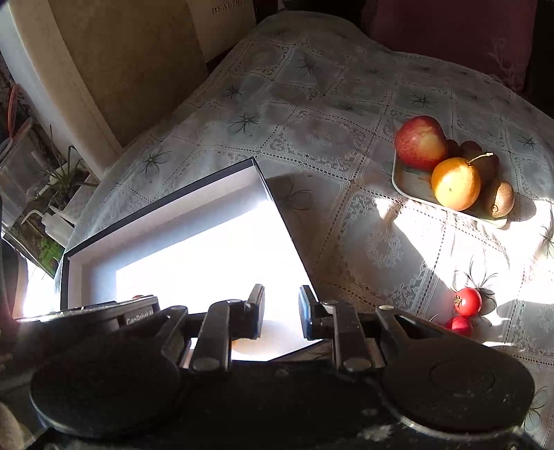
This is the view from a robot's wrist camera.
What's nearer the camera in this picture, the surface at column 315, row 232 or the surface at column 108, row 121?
the surface at column 315, row 232
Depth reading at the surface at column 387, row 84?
0.470 m
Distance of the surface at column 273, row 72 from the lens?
0.501 m
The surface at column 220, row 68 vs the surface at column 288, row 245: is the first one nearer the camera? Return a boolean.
false
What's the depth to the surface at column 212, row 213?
0.304 m
